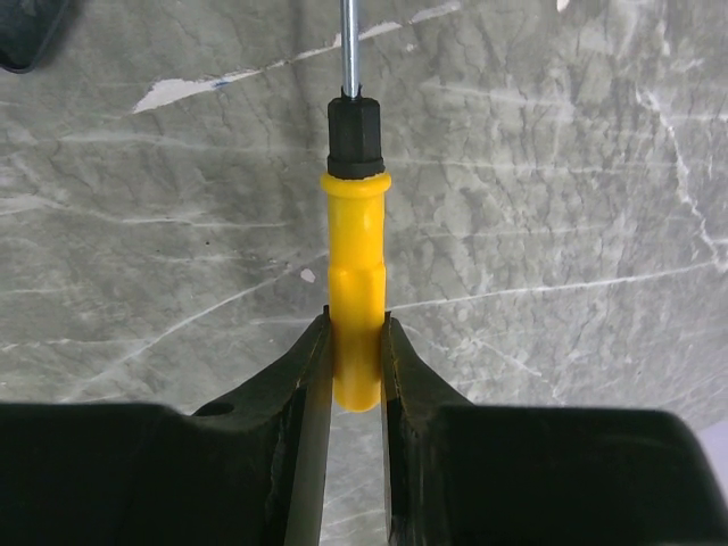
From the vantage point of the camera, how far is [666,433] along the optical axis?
0.03 metres

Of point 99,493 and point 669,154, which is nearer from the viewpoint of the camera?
point 99,493

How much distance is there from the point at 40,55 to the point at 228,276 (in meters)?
0.09

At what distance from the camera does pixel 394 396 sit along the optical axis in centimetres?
8.3

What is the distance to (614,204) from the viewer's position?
0.791 feet

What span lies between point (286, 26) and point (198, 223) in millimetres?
72

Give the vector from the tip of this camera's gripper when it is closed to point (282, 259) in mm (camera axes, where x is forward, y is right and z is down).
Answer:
(33, -31, -23)

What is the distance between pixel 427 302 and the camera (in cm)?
23.1

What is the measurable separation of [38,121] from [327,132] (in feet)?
0.28

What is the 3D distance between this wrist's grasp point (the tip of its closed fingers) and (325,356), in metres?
0.04

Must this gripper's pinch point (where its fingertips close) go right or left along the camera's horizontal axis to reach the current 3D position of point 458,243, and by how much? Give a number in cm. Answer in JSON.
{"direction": "right", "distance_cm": 4.7}

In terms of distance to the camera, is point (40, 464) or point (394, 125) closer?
point (40, 464)

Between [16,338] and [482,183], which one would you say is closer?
[16,338]

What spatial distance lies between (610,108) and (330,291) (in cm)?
15.9

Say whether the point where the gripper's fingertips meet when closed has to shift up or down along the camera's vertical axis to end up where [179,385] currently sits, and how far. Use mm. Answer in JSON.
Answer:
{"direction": "down", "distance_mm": 33}

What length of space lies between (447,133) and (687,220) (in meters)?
0.20

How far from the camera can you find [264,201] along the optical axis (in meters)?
0.16

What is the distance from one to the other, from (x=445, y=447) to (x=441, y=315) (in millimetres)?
212

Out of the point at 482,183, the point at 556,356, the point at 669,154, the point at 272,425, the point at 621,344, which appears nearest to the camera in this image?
the point at 272,425

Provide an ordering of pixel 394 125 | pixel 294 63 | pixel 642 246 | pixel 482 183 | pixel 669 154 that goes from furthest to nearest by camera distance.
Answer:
pixel 642 246
pixel 669 154
pixel 482 183
pixel 394 125
pixel 294 63

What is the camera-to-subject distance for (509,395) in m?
0.33

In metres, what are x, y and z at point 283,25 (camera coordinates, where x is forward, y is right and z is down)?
(0.133, -0.026, -0.073)

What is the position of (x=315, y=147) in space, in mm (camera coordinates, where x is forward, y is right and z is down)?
(159, -20, -44)

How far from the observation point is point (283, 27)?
5.23 inches

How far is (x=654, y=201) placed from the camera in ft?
0.83

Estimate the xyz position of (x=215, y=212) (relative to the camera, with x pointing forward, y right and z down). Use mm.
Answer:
(159, -56, -21)

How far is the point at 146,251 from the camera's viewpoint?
0.16 meters
